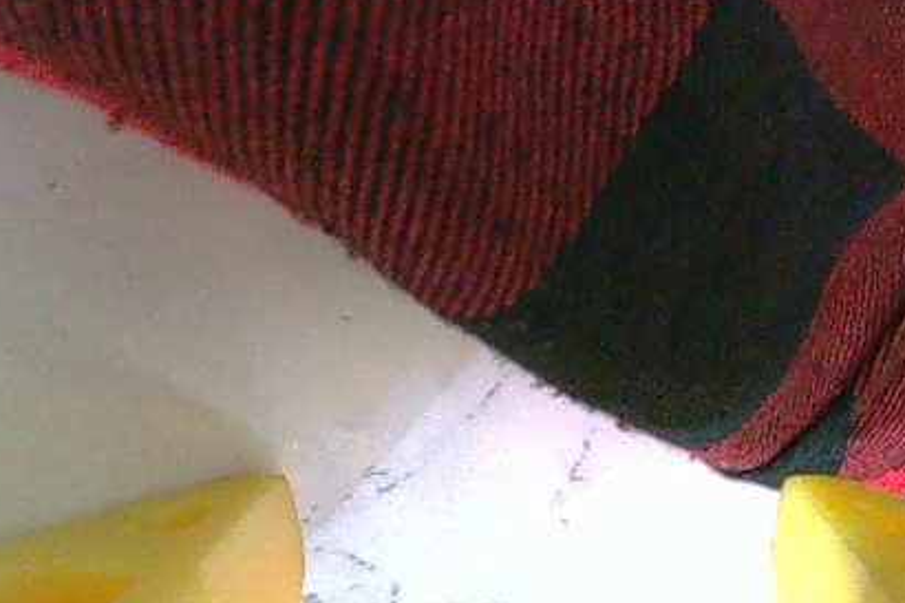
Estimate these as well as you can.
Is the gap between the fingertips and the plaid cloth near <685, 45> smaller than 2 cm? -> no
